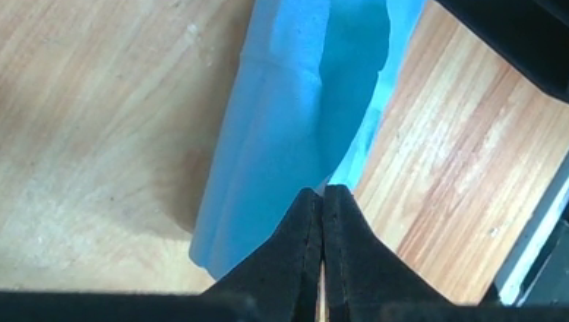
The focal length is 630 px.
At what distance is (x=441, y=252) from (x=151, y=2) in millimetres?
166

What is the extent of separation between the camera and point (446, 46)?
0.237 meters

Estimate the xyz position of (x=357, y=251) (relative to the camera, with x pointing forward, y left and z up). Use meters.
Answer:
(0.099, -0.012, -0.014)

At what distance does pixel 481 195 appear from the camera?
276 mm

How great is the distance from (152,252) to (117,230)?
0.048ft

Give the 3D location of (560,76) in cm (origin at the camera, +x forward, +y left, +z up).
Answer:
(15.8, -7.2, 2.2)

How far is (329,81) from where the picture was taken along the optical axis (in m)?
0.185

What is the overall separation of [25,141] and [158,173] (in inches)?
1.56

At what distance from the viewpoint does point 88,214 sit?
0.625ft

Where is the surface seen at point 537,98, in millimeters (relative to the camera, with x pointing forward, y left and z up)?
(274, -113, 28)

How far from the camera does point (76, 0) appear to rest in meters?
0.168

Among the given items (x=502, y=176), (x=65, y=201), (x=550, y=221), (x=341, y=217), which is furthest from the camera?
(x=550, y=221)

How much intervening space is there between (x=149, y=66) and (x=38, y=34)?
31 mm

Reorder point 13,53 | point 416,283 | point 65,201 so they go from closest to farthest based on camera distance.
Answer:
1. point 416,283
2. point 13,53
3. point 65,201

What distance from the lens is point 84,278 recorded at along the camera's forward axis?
19.7 cm

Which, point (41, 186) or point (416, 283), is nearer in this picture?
point (416, 283)

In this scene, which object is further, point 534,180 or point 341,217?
point 534,180

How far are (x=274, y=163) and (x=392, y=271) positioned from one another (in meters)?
0.088

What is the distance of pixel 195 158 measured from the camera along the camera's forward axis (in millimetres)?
202

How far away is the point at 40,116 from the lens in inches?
6.86

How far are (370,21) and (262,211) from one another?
0.228 ft

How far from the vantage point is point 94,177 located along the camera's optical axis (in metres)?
0.188

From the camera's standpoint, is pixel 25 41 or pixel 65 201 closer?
pixel 25 41
